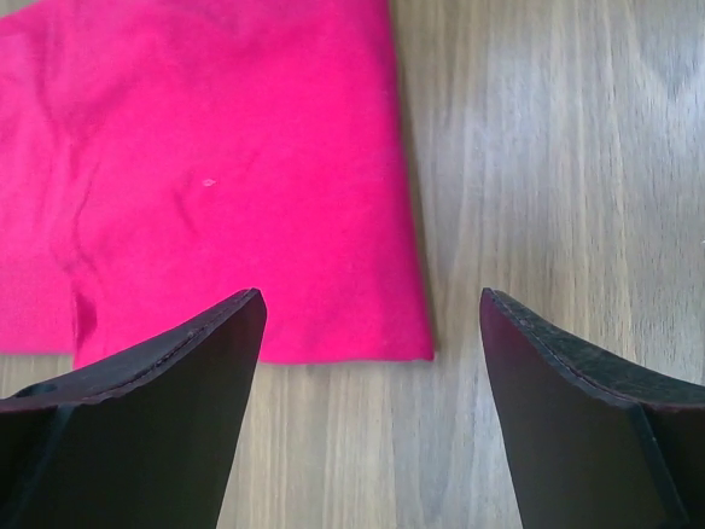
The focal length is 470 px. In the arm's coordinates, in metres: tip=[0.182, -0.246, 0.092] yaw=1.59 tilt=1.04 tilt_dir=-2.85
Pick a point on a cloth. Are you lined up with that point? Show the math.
Cloth: at (199, 131)
Going straight down, the gripper lands at: (448, 293)
Offset right in the picture: about -0.139 m
Offset up in the picture: about 0.094 m
Picture right, in the arm's axes = (cos(yaw), sin(yaw)) = (cos(1.59), sin(1.59)) = (-0.019, 1.000)
Picture up, in the arm's axes = (-sin(yaw), cos(yaw)) = (-1.000, -0.019)
Move = offset right * picture right + offset up * picture up = -0.139 * (-0.019, 1.000) + 0.094 * (-1.000, -0.019) = (-0.091, -0.141) m
Target = tip + move = (0.182, -0.246) + (-0.091, -0.141) = (0.091, -0.387) m
Distance to move = sqrt((-0.091)^2 + (-0.141)^2) = 0.168 m
Lined up (within 0.02 m)? 0.168 >= 0.02, so no
